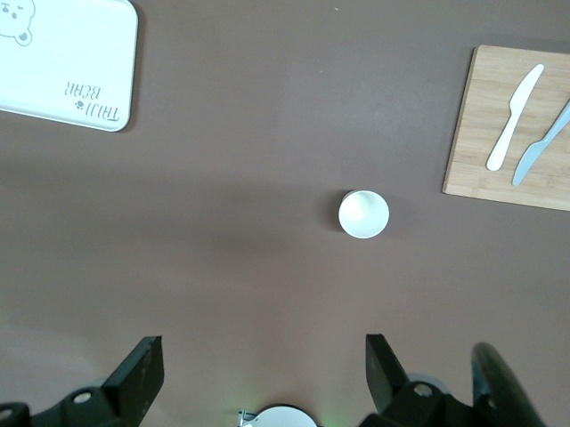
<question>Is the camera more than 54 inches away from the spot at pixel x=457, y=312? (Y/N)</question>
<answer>N</answer>
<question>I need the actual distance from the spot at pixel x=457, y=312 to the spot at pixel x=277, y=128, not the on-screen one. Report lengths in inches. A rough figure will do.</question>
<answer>19 inches</answer>
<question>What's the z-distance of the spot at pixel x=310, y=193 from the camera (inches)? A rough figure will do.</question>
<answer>24 inches</answer>
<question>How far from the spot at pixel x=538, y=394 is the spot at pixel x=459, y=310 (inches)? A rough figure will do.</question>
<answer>9 inches</answer>
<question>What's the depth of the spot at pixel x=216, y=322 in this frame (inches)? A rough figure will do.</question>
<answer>27 inches</answer>
